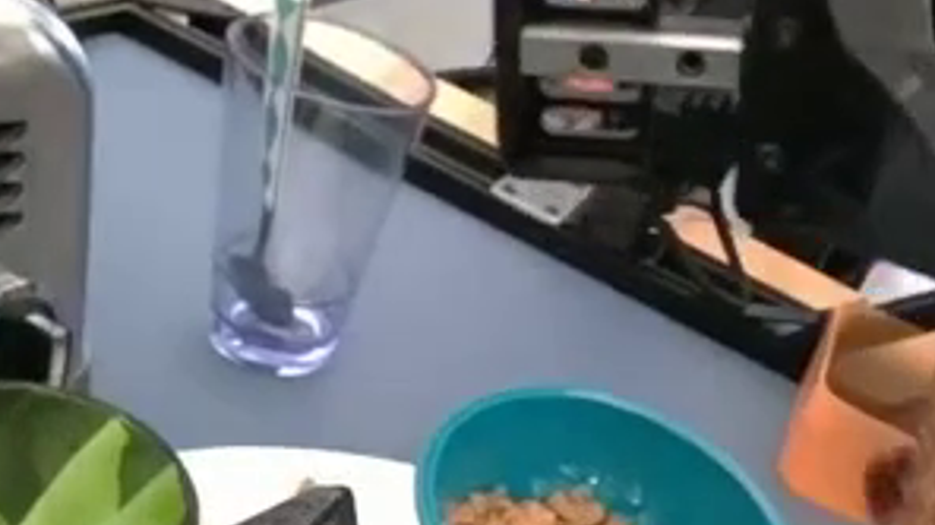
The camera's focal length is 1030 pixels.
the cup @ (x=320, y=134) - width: 7 cm.
